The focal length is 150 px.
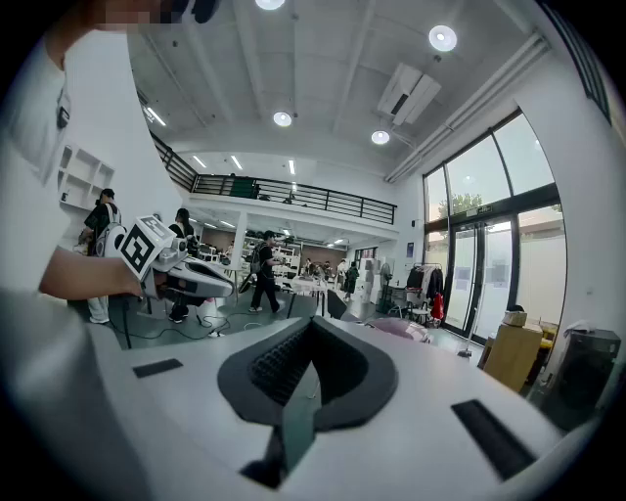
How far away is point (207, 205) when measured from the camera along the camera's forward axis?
444.1 centimetres

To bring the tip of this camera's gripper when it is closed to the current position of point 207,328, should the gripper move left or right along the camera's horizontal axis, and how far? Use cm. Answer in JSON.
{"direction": "left", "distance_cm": 157.4}

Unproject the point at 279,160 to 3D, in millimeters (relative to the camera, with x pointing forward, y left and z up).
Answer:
(6179, 1589, 3882)

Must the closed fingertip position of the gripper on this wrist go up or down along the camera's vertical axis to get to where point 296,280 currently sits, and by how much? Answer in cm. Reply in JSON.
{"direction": "down", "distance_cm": 68.9}

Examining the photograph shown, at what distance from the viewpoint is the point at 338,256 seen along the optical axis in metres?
7.15

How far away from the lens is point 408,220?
4380mm

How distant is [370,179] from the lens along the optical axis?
522.0 centimetres

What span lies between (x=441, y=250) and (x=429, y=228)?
77.6 cm

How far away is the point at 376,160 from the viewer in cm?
507.4

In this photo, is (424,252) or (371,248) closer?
(424,252)

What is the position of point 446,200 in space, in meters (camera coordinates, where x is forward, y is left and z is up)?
(3.123, -3.582, 1.228)

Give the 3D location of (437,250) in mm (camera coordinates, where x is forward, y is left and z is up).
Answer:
(3317, -3336, -148)

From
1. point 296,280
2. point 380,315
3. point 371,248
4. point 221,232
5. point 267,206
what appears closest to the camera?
point 296,280

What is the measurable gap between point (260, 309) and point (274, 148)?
5.32 metres

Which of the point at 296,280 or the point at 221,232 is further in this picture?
the point at 221,232

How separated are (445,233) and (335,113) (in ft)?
16.14

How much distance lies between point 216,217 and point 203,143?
11.073ft

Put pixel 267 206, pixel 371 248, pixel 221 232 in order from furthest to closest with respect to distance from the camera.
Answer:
1. pixel 221 232
2. pixel 371 248
3. pixel 267 206

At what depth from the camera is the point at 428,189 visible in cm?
386.8

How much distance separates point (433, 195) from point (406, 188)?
114.4 centimetres

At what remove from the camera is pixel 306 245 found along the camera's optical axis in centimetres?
714.2

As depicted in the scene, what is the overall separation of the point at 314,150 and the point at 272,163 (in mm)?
2539

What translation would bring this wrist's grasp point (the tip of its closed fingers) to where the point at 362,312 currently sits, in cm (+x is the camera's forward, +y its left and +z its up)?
(380.3, -139.0, -186.4)

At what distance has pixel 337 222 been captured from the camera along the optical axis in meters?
4.76

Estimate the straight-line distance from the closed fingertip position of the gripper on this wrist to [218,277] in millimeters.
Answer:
211

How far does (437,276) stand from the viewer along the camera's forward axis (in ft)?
9.14

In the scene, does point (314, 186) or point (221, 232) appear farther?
point (221, 232)
